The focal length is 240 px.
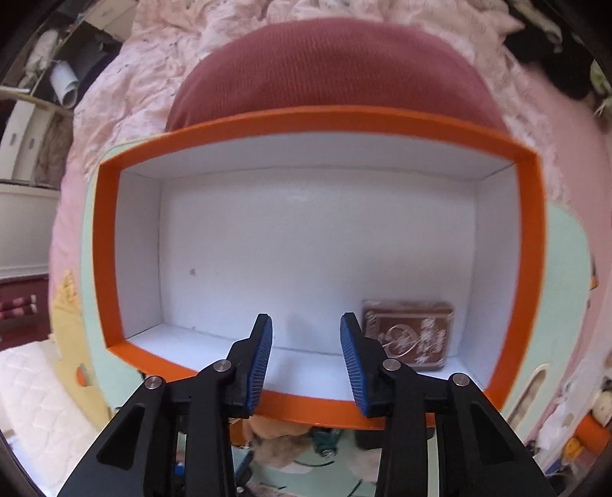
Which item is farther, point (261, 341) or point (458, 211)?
point (458, 211)

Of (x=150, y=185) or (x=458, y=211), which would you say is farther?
(x=150, y=185)

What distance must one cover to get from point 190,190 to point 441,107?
0.200m

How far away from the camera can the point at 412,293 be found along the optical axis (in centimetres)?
14.3

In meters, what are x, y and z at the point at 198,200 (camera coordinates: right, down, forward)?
(-0.080, -0.046, 0.160)

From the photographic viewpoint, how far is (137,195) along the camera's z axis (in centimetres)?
15.5

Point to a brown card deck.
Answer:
(409, 335)

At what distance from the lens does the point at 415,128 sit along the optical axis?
88 millimetres

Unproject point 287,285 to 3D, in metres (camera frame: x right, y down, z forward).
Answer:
(-0.012, 0.015, 0.151)

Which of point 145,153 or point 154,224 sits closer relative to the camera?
point 145,153

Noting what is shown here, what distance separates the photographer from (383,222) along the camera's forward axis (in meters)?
0.144

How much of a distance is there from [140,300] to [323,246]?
5.84 inches

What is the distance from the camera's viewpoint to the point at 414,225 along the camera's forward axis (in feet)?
0.460

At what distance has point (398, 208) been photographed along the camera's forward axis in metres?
0.141

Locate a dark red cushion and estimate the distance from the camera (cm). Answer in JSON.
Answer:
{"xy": [333, 73], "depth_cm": 12.5}

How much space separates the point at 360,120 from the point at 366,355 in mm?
101

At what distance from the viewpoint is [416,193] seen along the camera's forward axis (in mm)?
138

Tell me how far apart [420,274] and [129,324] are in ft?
0.710

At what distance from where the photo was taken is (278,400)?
0.363 ft
